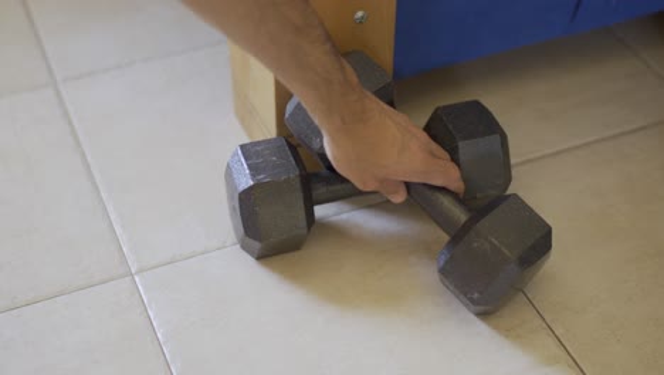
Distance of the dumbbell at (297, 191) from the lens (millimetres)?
Around 1234 millimetres.

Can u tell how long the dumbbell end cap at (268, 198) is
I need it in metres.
Around 0.103 metres.

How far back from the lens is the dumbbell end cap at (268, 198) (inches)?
Around 48.3 inches.

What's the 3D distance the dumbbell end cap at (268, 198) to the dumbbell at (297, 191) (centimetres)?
Around 2.7 centimetres.

